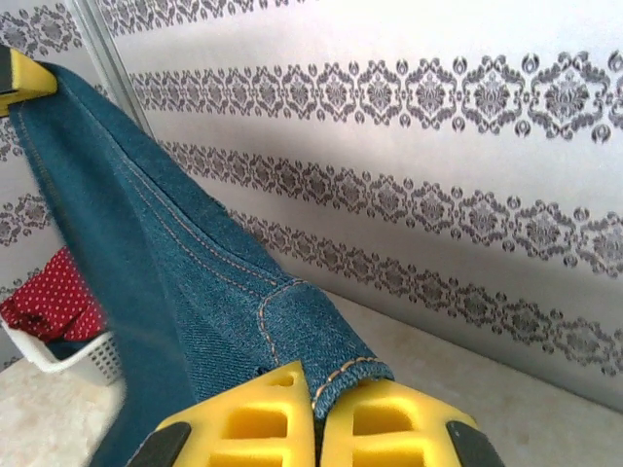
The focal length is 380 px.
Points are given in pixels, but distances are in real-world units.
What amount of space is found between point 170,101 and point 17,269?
16.69 inches

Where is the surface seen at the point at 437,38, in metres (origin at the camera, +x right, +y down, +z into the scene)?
(0.117, -0.186, 0.353)

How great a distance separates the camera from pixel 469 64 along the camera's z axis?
0.347 meters

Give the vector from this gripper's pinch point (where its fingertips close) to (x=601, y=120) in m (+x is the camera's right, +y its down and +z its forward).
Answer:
(0.234, -0.130, 0.213)

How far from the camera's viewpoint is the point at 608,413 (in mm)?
422

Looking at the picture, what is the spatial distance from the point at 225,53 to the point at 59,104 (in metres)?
0.274

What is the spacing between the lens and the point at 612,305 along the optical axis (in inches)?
14.94

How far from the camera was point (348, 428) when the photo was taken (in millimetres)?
63

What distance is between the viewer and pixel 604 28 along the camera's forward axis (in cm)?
27.7

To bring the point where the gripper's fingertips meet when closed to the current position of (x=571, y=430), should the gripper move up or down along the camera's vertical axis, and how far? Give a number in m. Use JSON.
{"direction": "down", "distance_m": 0.177}

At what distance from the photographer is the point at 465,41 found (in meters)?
0.339

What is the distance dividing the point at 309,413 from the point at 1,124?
31.67 inches

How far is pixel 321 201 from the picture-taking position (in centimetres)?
58.3

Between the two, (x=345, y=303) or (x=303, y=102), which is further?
(x=345, y=303)

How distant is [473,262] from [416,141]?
162 mm

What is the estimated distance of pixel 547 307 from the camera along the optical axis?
0.429 meters

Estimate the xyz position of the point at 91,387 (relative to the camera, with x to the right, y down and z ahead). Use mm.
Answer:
(-345, 236, 595)

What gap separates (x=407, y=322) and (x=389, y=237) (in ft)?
0.485

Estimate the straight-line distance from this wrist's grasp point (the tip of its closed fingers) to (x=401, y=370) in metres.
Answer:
0.465

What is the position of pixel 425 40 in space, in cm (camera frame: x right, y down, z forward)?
(10.8, -18.7, 36.0)

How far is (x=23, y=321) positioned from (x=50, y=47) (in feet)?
1.538

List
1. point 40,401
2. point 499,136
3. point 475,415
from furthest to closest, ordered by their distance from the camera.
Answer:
1. point 40,401
2. point 475,415
3. point 499,136

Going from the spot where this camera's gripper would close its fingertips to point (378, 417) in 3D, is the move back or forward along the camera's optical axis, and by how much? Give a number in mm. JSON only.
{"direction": "back", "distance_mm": 21}

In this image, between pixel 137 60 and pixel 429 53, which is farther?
pixel 137 60

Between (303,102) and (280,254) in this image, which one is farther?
(280,254)

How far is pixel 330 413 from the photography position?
0.067 metres

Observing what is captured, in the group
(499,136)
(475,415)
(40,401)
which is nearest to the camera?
(499,136)
